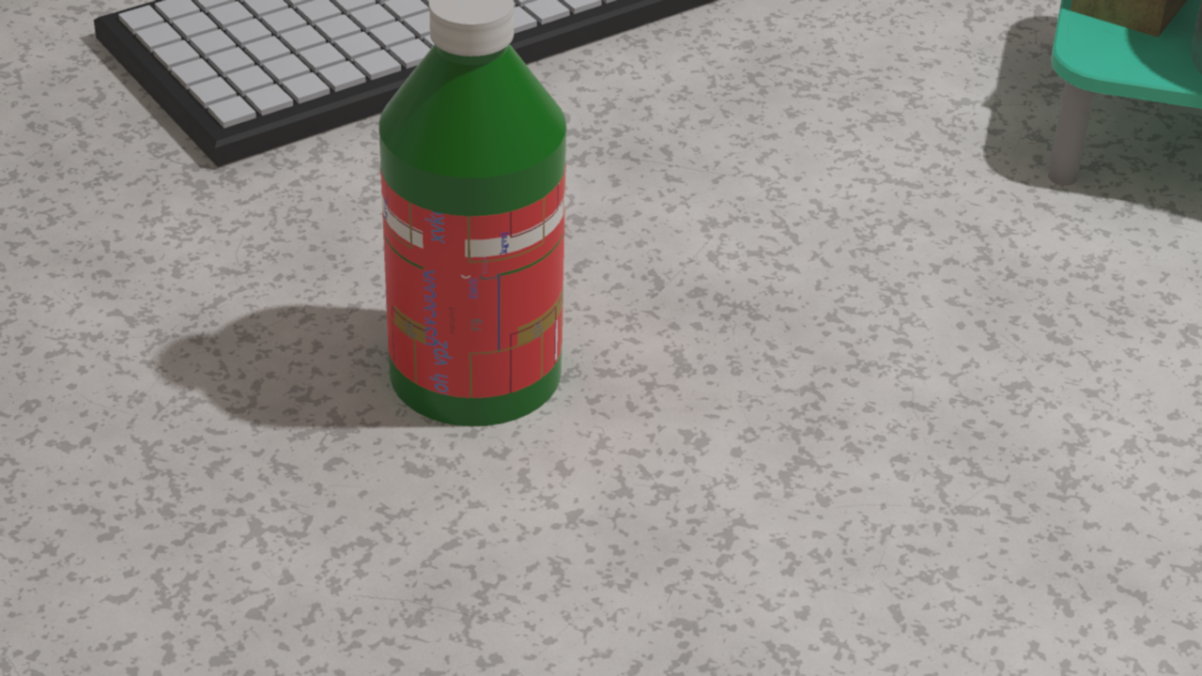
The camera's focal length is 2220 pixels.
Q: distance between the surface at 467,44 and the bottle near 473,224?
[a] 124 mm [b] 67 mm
[b]
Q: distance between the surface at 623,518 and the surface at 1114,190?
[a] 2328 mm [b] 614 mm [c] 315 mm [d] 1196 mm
[c]
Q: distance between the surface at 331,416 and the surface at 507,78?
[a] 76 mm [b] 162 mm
[b]
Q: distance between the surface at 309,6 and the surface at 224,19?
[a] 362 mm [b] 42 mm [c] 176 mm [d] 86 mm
[b]
